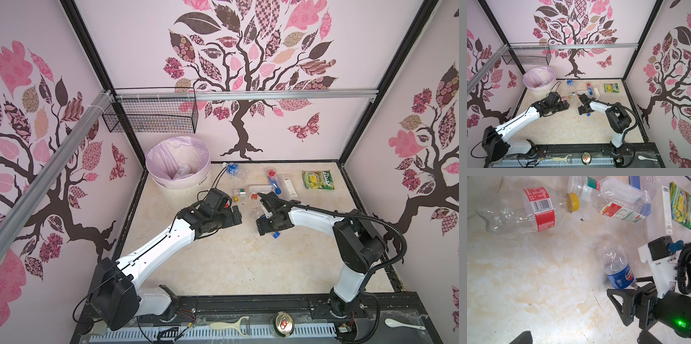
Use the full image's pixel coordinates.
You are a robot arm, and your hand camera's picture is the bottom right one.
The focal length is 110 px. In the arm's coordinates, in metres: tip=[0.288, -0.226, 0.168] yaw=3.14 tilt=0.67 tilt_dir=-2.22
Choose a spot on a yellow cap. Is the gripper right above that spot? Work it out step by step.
Yellow cap: pixel (574, 202)
Going straight down, the gripper lands at: (550, 303)
Error right in the picture ≈ 0.036 m
Error up in the picture ≈ 0.183 m
Picture right, in the arm's axes = (cos(yaw), sin(yaw)) = (cos(3.14), sin(3.14)) = (-1.000, 0.002)
Picture up, in the arm's axes = (-sin(yaw), cos(yaw)) = (-0.002, -1.000)
Move = error right · picture right + error up · picture up = 0.036 · (-1.000, 0.002) + 0.183 · (-0.002, -1.000) = (-0.036, -0.183) m
New position = tip + move = (0.288, -0.226) + (-0.036, -0.183) = (0.252, -0.409) m
Distance to move = √((-0.036)² + (-0.183)²) = 0.187 m
Lined up (within 0.02 m)? 0.187 ≥ 0.02, so no
